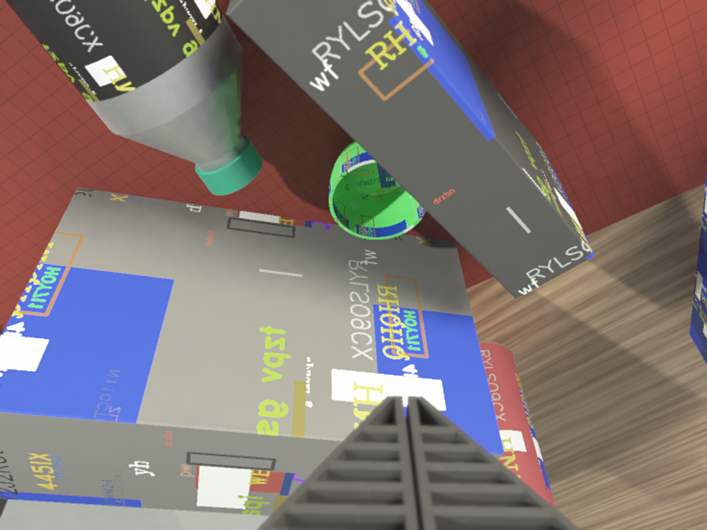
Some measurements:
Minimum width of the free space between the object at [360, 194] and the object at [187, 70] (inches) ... 1.4
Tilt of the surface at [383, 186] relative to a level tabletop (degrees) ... 0
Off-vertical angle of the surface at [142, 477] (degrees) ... 90
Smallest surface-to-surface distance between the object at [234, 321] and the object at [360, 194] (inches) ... 0.9
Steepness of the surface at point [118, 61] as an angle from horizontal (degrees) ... 4
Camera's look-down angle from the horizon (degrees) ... 47
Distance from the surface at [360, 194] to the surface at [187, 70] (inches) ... 5.2
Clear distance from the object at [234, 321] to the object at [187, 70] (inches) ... 1.6
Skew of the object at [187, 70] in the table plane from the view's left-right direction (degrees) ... 67
